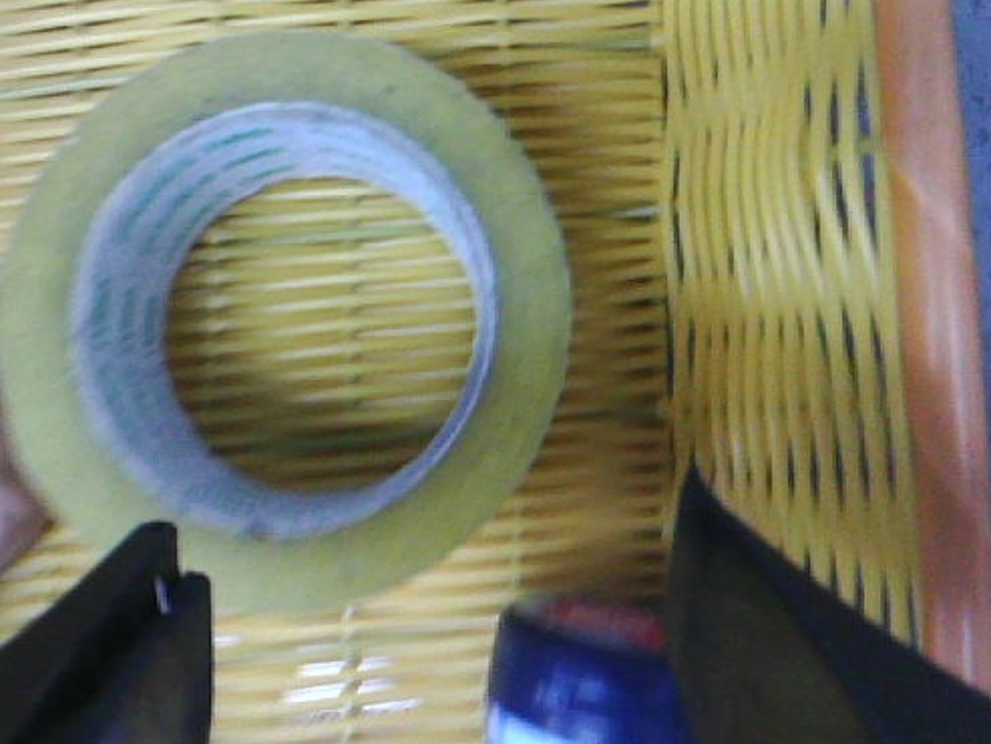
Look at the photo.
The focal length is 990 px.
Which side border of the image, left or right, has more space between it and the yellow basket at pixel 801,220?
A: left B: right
A
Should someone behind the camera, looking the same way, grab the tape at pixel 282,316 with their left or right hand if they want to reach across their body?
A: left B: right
B
